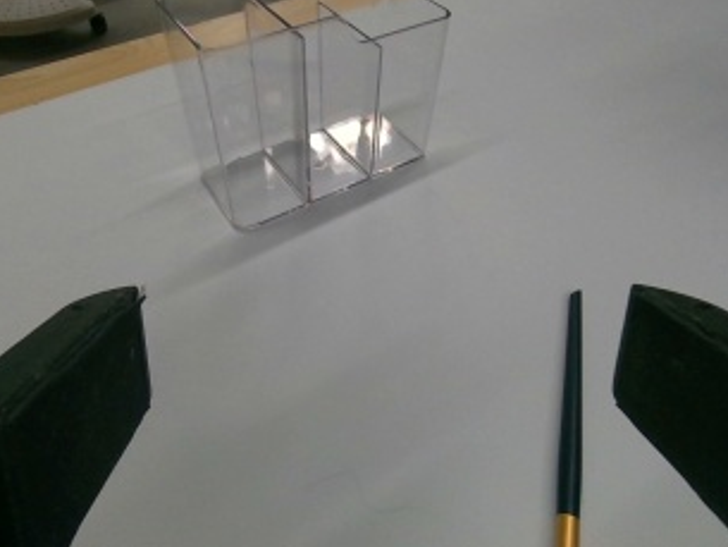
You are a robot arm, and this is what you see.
(1) Along the viewing direction, how far away is the point at (56, 366)?
Options: 0.040 m | 0.064 m
Solution: 0.064 m
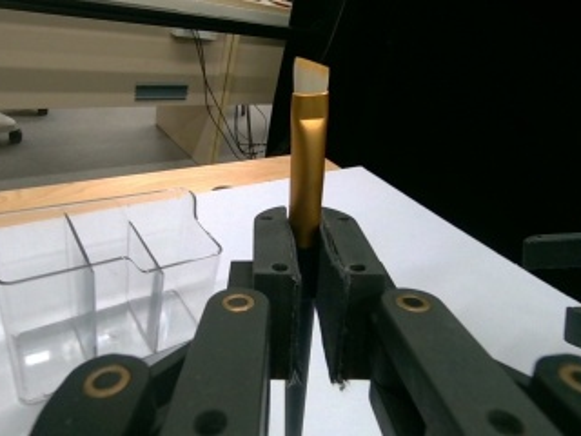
(2) Along the viewing direction, how far away is the point at (26, 284)?
Options: 0.064 m | 0.181 m | 0.108 m | 0.304 m
Solution: 0.181 m
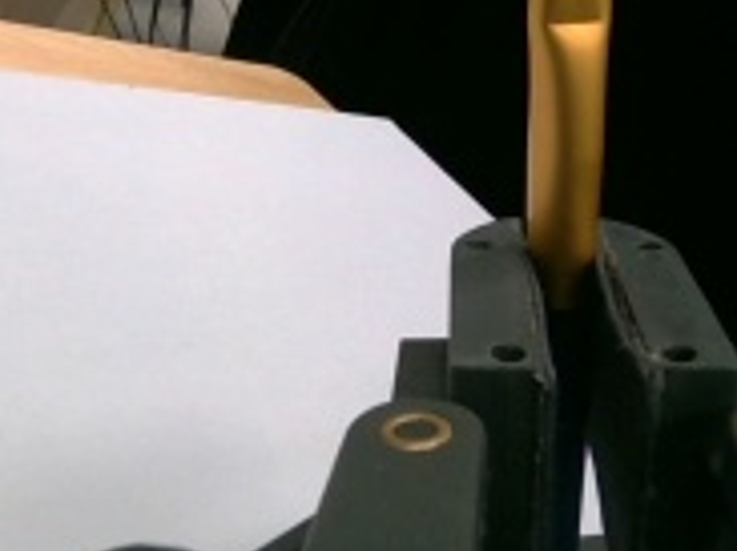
(3) Along the viewing direction, how far away is the point at (408, 488)?
Options: 0.066 m | 0.030 m
Solution: 0.066 m
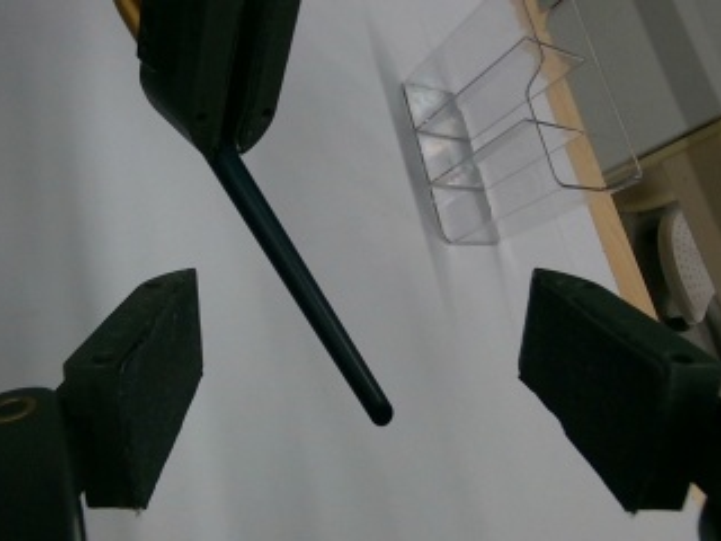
(4) Along the viewing direction, how far away is the point at (494, 433)?
Options: 0.438 m | 0.299 m
Solution: 0.299 m
